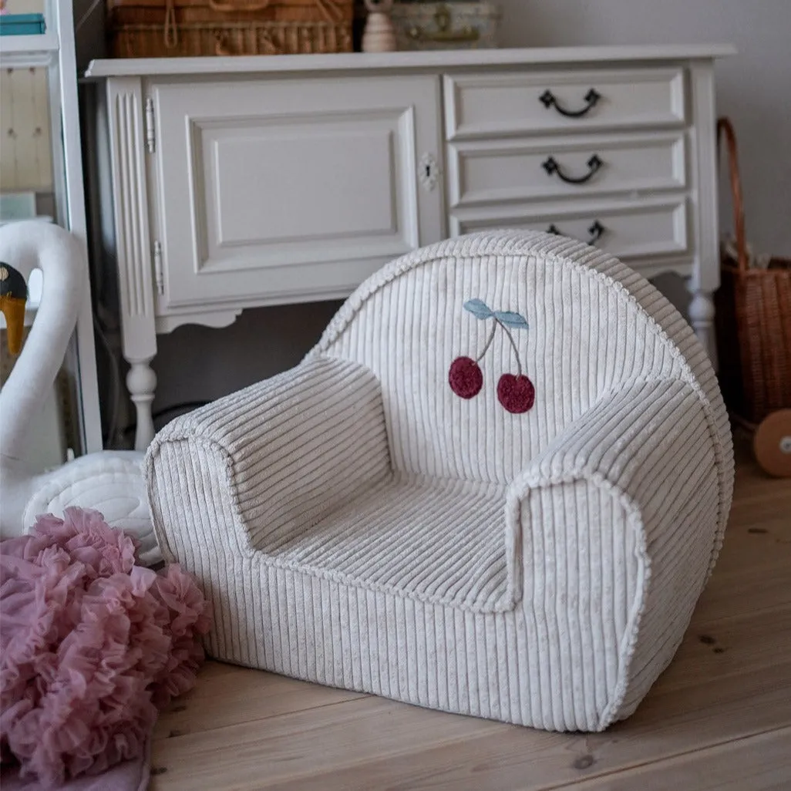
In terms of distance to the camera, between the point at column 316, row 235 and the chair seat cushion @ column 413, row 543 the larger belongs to the point at column 316, row 235.
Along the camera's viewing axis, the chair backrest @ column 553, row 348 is 197 cm out.
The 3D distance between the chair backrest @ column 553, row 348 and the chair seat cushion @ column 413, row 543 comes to 29 cm.
